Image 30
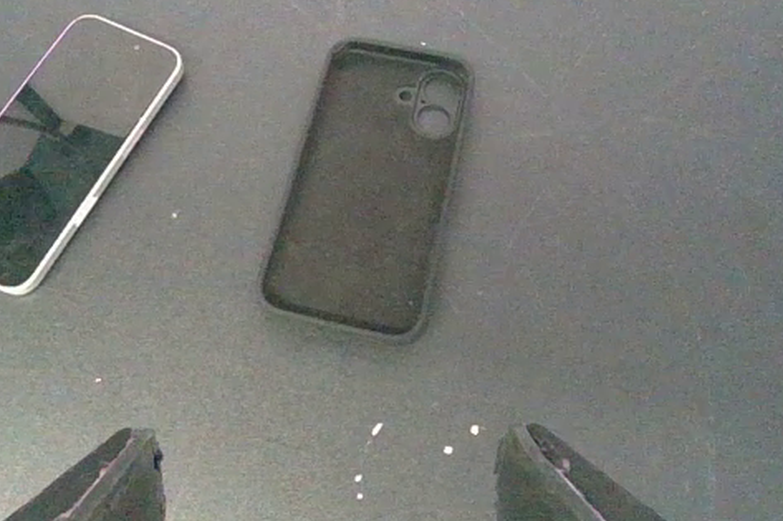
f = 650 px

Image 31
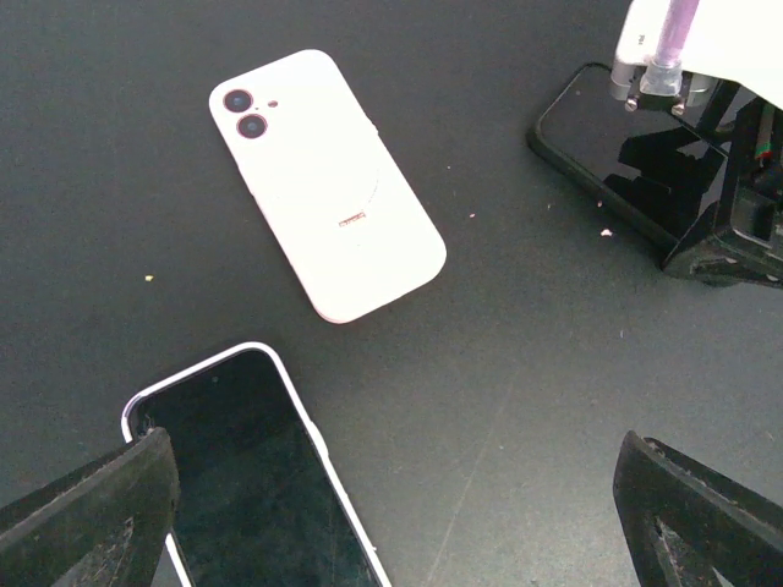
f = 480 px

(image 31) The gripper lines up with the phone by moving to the left.
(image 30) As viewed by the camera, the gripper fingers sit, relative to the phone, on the right.
